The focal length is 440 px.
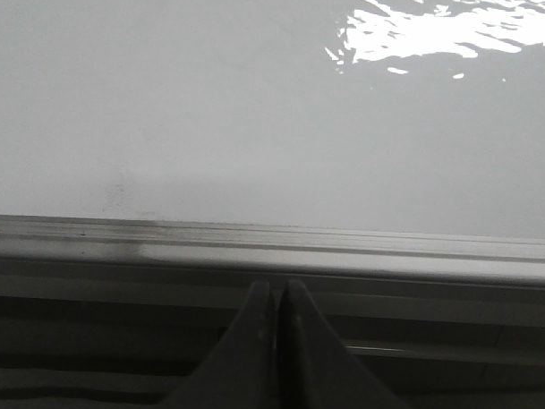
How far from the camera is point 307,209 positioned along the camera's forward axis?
0.207 m

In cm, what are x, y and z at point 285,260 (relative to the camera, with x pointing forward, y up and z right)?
(20.5, -2.6, 0.6)

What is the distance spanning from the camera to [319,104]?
8.31 inches

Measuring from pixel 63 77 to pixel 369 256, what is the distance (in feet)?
0.573

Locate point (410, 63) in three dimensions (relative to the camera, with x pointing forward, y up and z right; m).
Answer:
(0.208, 0.067, 0.066)

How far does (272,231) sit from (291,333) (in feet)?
0.391

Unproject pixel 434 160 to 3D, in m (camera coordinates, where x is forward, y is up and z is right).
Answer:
(0.204, 0.020, 0.075)

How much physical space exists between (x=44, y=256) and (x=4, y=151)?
0.186ft

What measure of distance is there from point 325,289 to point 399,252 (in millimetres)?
38

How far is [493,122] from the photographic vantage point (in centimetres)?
20.2

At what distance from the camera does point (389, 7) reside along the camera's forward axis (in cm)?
21.2

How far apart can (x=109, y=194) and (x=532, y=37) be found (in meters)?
0.213

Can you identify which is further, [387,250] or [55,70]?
[55,70]

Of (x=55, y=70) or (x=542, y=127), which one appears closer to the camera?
(x=542, y=127)

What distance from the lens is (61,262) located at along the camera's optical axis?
0.211 m

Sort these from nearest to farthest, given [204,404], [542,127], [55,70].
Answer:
[204,404] < [542,127] < [55,70]

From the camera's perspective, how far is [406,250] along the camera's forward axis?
20.3cm

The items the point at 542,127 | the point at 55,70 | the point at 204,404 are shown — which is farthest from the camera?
the point at 55,70

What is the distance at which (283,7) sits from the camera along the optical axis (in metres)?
0.217

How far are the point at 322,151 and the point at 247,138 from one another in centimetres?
3.7

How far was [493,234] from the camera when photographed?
20.0cm

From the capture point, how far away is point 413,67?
20.8 cm

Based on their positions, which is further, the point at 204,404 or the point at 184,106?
the point at 184,106
